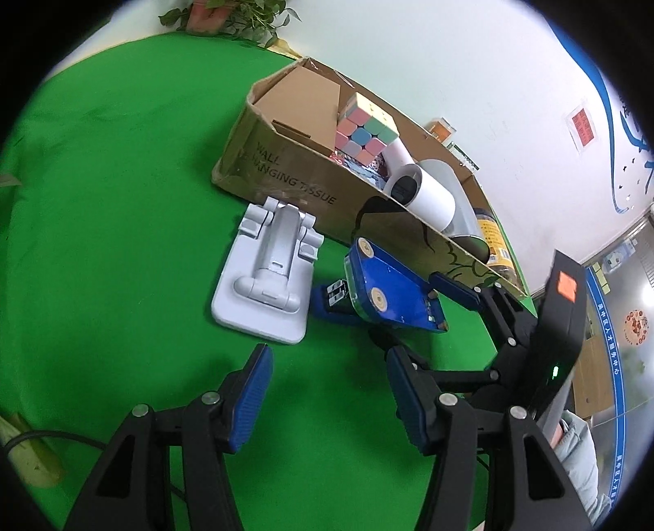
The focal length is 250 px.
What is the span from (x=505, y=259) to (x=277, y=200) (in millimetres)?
270

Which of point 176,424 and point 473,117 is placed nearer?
point 176,424

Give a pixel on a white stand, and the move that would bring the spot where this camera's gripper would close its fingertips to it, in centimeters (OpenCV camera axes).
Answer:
[266, 278], offset (-3.8, -3.6, 2.3)

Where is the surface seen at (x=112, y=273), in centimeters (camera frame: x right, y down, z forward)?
(-14.3, -0.5, 12.2)

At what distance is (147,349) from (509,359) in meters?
0.227

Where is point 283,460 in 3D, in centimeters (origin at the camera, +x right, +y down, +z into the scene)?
(-2.8, 11.3, 12.6)

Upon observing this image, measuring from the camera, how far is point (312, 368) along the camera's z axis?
0.545 ft

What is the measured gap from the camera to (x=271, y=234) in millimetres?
175

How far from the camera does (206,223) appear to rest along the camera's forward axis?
0.177 meters

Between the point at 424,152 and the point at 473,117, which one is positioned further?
the point at 473,117

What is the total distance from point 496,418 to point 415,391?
0.033 metres

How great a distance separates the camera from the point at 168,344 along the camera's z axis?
0.414 ft

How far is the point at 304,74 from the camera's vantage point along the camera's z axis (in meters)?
0.265

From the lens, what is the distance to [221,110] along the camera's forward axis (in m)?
0.262

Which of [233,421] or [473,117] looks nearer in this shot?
[233,421]

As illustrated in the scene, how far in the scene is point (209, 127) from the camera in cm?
23.5

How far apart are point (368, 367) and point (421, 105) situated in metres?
0.999

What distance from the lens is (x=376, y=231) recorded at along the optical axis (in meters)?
0.219
